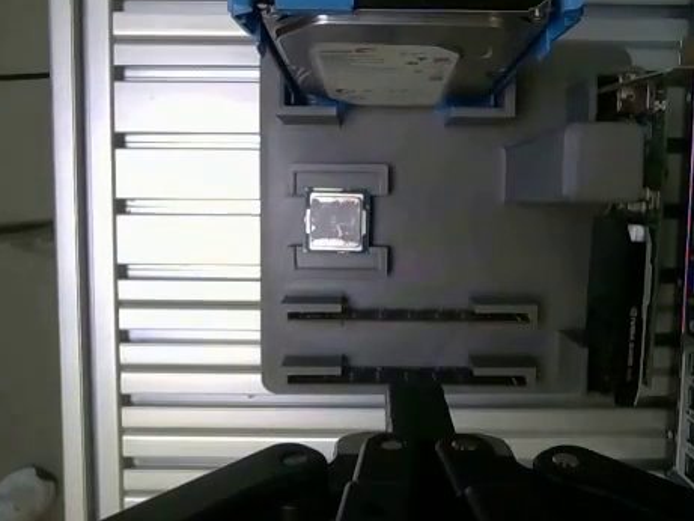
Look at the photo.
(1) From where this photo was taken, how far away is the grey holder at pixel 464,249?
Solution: It's 34.9 centimeters away.
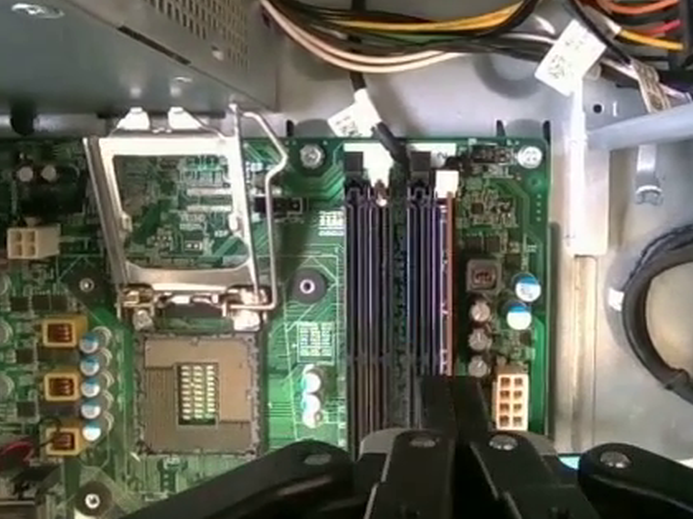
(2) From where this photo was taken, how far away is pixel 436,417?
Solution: It's 13.7 centimeters away.
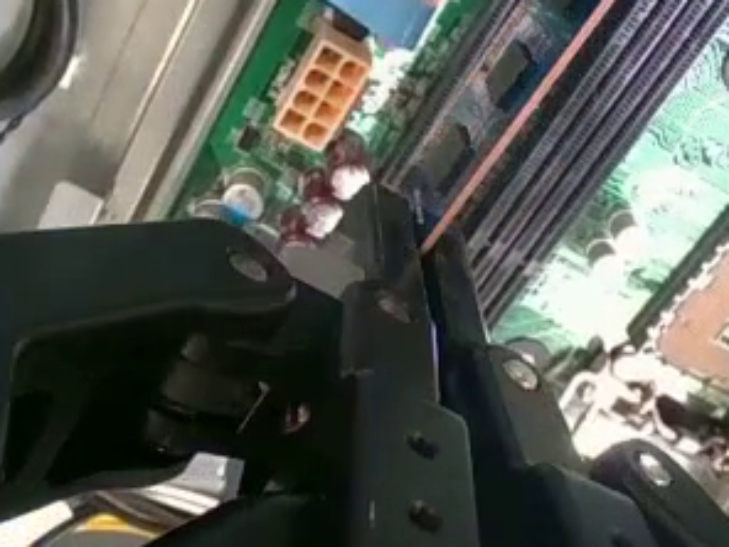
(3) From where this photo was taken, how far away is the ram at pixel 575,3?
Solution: It's 16.5 centimeters away.
